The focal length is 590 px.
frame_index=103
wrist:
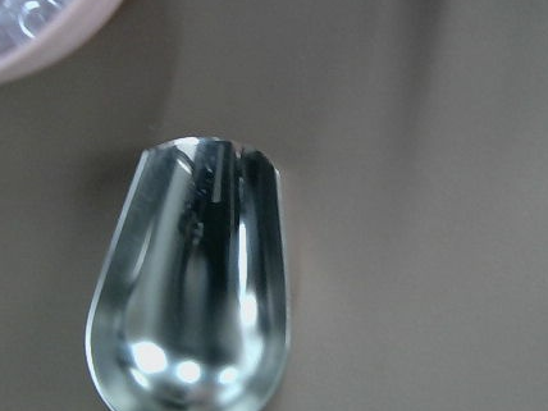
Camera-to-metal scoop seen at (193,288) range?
294 mm
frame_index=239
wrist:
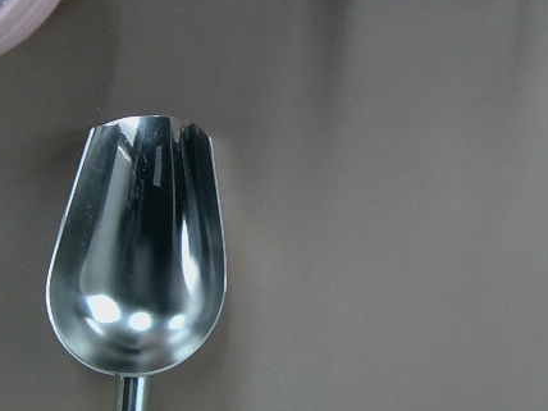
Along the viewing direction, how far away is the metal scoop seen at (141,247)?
334 mm
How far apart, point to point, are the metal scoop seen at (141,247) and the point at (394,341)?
158 mm
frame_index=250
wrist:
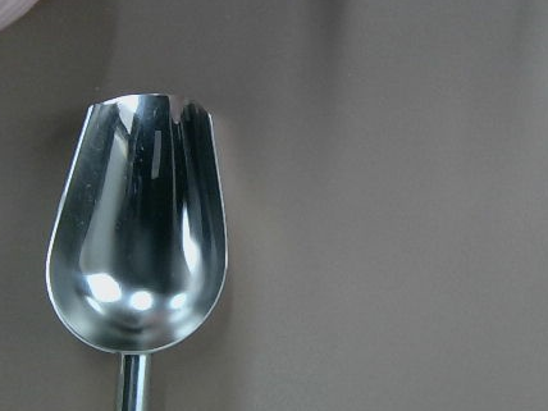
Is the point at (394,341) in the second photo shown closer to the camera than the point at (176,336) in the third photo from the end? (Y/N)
N
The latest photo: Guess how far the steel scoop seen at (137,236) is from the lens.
331 mm
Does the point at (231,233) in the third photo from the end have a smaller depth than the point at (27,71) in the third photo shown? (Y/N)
Y
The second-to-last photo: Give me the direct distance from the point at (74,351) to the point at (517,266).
256 mm
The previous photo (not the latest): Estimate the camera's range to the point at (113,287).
330 mm
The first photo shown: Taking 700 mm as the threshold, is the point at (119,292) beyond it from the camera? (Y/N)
N
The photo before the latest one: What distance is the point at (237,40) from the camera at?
352 mm
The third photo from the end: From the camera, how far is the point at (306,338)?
317 mm
